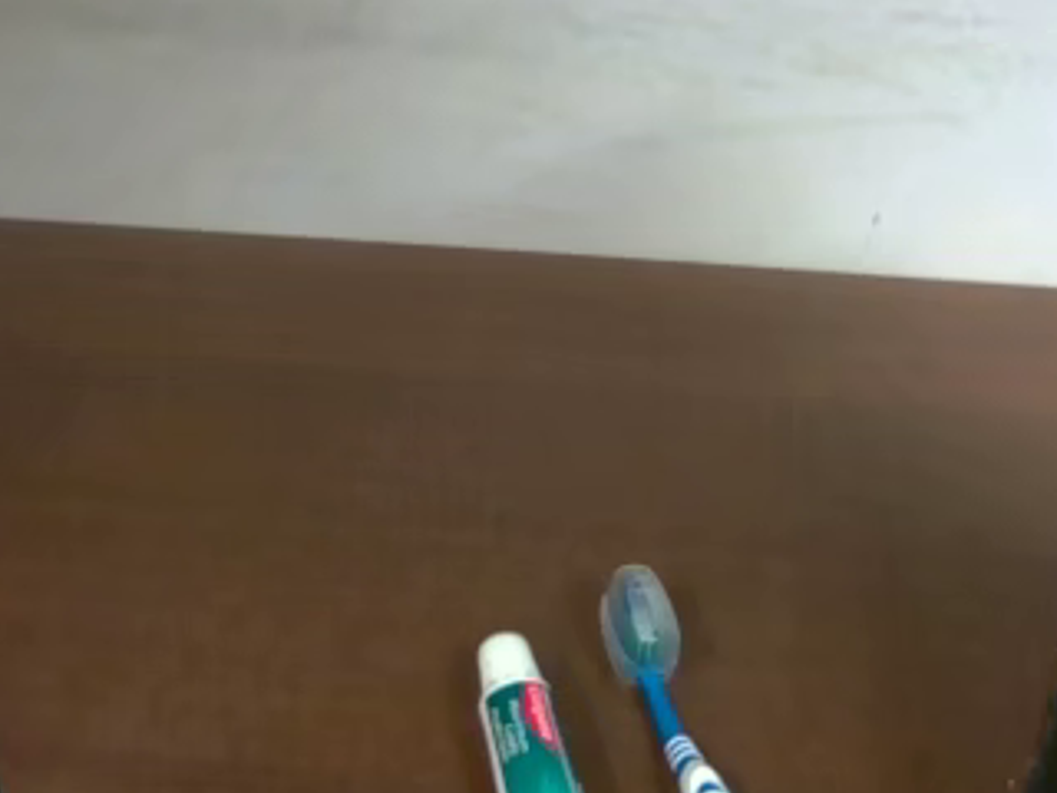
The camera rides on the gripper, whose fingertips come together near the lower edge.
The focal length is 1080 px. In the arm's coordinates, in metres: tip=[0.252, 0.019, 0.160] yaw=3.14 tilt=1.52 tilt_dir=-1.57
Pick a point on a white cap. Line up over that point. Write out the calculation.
White cap: at (507, 665)
Going straight down, the gripper lands: below the picture
Error right in the picture: about 0.002 m
Error up in the picture: about 0.163 m
Picture right, in the arm's axes = (cos(yaw), sin(yaw)) = (cos(3.14), sin(3.14)) = (-1.000, 0.002)
Picture up, in the arm's axes = (-sin(yaw), cos(yaw)) = (-0.002, -1.000)
Move = error right * picture right + error up * picture up = 0.002 * (-1.000, 0.002) + 0.163 * (-0.002, -1.000) = (-0.002, -0.163) m
New position = tip + move = (0.252, 0.019) + (-0.002, -0.163) = (0.250, -0.144) m
Distance to move = sqrt((-0.002)^2 + (-0.163)^2) = 0.163 m
Lined up already (within 0.02 m)? 0.163 >= 0.02, so no
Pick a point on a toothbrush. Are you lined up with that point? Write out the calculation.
Toothbrush: at (639, 622)
Going straight down, the gripper lands: below the picture
Error right in the picture: about 0.043 m
Error up in the picture: about 0.185 m
Picture right, in the arm's axes = (cos(yaw), sin(yaw)) = (cos(3.14), sin(3.14)) = (-1.000, 0.002)
Picture up, in the arm's axes = (-sin(yaw), cos(yaw)) = (-0.002, -1.000)
Move = error right * picture right + error up * picture up = 0.043 * (-1.000, 0.002) + 0.185 * (-0.002, -1.000) = (-0.043, -0.185) m
New position = tip + move = (0.252, 0.019) + (-0.043, -0.185) = (0.209, -0.166) m
Distance to move = sqrt((-0.043)^2 + (-0.185)^2) = 0.190 m
Lined up (within 0.02 m)? 0.190 >= 0.02, so no
